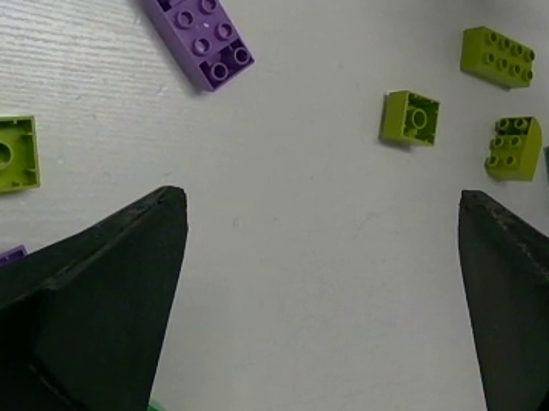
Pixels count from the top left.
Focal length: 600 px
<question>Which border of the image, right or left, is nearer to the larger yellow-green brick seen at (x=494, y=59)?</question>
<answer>right</answer>
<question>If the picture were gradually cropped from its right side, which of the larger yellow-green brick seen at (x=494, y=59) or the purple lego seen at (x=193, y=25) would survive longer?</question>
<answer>the purple lego</answer>
